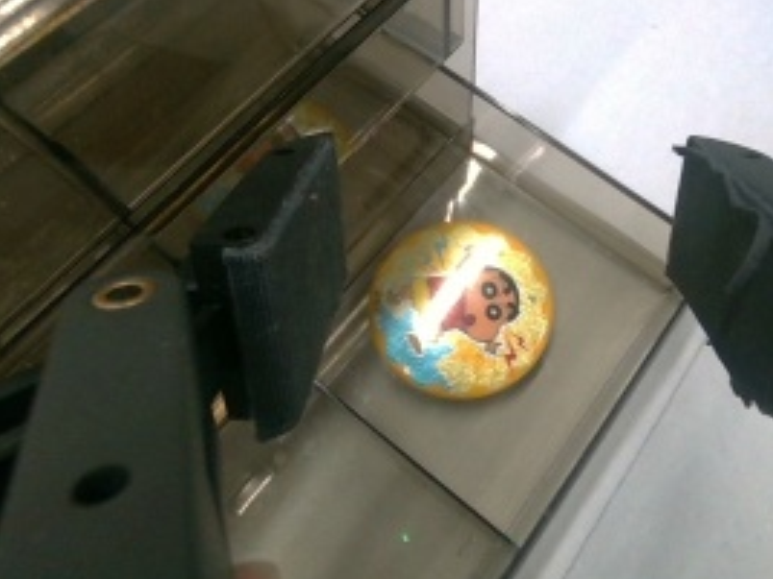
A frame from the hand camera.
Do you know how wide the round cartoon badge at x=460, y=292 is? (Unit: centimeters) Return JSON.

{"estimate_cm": 4.3}

